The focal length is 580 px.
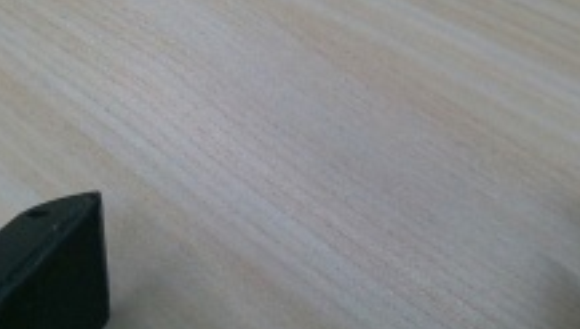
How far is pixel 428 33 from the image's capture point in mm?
134

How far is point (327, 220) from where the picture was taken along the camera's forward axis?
0.366 feet

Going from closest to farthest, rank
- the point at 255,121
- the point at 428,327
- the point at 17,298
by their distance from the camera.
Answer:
1. the point at 17,298
2. the point at 428,327
3. the point at 255,121

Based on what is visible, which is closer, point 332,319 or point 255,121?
point 332,319

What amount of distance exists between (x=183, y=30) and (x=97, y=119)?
29 millimetres

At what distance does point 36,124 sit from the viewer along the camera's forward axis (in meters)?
0.12

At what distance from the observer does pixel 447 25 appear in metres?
0.14

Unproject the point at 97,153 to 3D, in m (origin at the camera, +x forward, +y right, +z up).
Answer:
(0.119, -0.039, 0.002)

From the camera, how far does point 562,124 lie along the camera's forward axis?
12.2 centimetres

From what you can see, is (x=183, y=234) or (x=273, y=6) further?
(x=273, y=6)

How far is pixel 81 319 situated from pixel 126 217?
0.04 metres

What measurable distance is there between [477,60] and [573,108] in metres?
0.02

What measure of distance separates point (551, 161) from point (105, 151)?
0.298 feet

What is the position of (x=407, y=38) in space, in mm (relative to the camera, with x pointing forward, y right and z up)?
(133, 27, 29)

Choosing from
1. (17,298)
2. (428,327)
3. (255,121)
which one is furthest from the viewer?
(255,121)

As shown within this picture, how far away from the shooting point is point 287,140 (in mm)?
120

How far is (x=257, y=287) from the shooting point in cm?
10.5

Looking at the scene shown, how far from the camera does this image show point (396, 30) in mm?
134

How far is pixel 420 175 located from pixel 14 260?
0.08 metres

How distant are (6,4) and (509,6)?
0.12 metres

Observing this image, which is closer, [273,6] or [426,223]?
[426,223]

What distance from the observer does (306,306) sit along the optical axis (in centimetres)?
10.4

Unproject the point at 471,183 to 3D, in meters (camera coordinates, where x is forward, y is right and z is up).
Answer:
(0.115, 0.036, -0.004)
